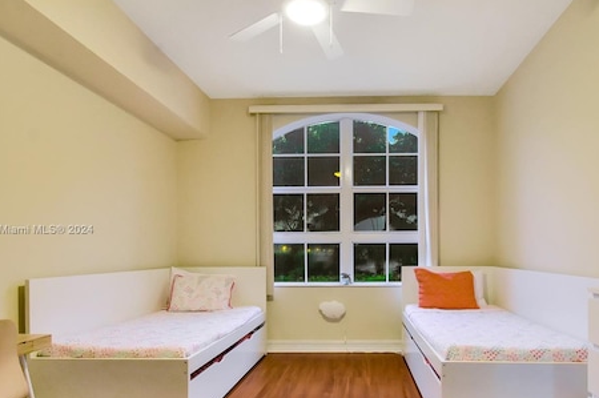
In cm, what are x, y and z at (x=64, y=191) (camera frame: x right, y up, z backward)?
(-150, 3, -257)

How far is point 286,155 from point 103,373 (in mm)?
2668

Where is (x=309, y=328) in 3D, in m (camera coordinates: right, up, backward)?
(0.12, -1.35, -3.61)

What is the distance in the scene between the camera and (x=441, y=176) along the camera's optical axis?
3512 mm

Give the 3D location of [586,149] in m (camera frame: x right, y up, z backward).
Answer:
(1.71, 0.30, -1.93)

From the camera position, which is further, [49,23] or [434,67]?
[434,67]

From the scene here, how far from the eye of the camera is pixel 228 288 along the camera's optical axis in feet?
11.3

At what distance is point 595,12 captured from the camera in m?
1.89

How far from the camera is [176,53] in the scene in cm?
309

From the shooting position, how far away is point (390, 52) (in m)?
2.84

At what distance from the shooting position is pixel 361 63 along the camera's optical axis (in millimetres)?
3025

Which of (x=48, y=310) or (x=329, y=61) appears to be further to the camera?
(x=329, y=61)

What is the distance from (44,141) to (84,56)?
574mm

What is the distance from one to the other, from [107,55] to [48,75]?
395 millimetres

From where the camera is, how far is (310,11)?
1.93 meters

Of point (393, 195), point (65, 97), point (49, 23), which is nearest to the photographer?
point (49, 23)

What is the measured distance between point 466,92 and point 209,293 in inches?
125

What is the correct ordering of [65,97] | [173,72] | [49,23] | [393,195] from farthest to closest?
[393,195]
[173,72]
[65,97]
[49,23]

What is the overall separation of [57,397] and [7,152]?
139cm

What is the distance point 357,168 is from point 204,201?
1.68m

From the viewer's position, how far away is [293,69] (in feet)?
10.6

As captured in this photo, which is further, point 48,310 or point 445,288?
point 445,288

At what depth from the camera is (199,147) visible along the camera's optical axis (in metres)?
4.00
